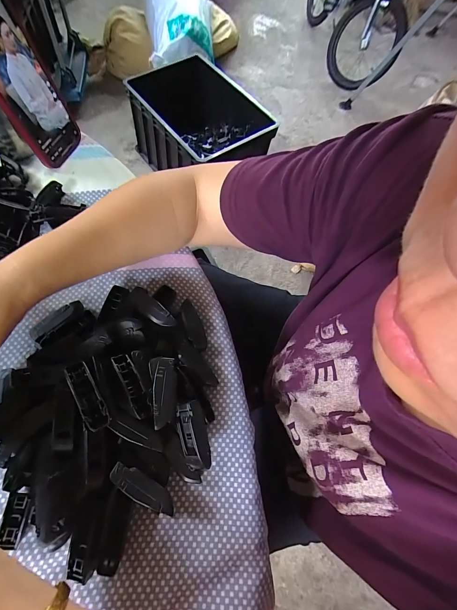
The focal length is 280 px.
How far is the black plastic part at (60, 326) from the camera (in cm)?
27.7
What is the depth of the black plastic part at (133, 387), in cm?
22.7
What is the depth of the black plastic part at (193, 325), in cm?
28.4
